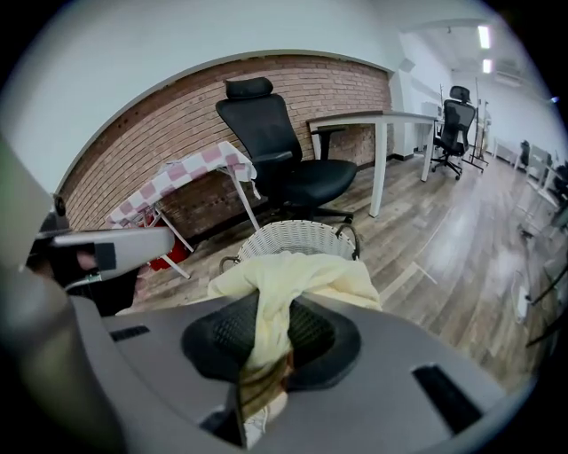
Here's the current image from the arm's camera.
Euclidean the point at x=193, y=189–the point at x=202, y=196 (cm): 10.8
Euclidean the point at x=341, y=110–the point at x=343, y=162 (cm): 96.1
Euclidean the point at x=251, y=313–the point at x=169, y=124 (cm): 133.2
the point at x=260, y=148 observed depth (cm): 72.7
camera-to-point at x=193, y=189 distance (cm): 105.3
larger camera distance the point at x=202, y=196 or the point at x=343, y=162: point at x=202, y=196
